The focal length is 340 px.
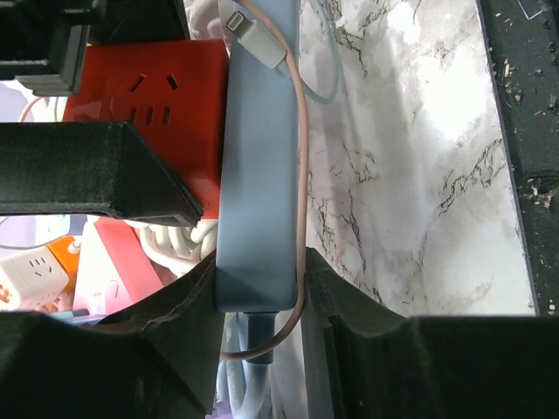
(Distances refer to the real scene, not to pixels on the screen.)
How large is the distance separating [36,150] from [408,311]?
0.17m

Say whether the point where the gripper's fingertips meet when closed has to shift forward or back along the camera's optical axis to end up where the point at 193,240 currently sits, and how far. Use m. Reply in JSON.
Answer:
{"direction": "forward", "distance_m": 0.053}

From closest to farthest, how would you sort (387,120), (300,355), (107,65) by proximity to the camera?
(107,65) < (387,120) < (300,355)

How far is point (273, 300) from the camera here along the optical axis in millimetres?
120

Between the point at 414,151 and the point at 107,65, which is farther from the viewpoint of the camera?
the point at 414,151

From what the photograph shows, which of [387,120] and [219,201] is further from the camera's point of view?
[387,120]

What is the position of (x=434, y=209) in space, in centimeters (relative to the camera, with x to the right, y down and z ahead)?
(7.6, -0.2, 17.0)

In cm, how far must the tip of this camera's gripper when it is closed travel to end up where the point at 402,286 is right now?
7.7

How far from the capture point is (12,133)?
7.6 centimetres

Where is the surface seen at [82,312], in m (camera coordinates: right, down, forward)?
(-0.176, 0.087, 0.298)

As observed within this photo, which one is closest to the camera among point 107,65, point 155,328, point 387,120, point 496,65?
point 155,328

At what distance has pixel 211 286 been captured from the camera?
0.11 metres

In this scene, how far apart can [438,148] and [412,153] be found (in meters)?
0.01

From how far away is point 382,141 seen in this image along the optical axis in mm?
191

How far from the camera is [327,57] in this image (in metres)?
0.22

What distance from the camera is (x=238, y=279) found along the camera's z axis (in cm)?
12.0

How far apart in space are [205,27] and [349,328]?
16.4 cm

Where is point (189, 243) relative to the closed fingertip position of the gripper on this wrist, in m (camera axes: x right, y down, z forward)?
(-0.048, -0.001, 0.054)

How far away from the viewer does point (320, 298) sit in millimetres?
90

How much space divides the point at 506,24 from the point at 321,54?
10.3cm

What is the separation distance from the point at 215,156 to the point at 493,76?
13.4cm

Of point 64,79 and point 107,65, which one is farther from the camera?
point 107,65

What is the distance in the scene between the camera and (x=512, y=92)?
0.500 feet

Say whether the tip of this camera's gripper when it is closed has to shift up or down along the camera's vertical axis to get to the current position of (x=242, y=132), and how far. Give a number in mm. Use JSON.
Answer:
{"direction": "up", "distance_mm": 50}

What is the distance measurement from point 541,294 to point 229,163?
5.48 inches

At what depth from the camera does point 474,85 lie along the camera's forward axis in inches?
6.37

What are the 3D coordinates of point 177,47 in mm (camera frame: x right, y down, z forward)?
(-39, -63, 129)
